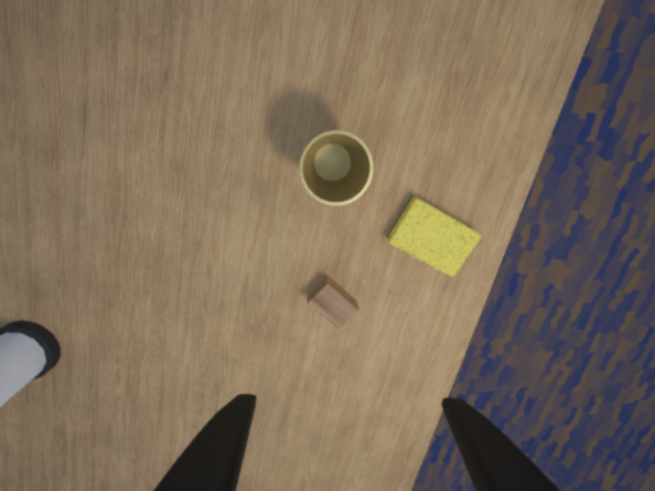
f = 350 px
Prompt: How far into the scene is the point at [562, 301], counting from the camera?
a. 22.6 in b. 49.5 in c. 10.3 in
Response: b

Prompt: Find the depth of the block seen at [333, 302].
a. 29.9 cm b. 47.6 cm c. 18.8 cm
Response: b

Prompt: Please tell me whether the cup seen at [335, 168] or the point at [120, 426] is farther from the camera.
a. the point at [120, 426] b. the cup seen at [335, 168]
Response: a

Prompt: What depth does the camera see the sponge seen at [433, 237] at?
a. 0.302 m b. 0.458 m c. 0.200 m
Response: b

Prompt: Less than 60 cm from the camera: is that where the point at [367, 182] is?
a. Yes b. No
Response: a

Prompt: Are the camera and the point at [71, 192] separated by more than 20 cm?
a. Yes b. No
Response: a

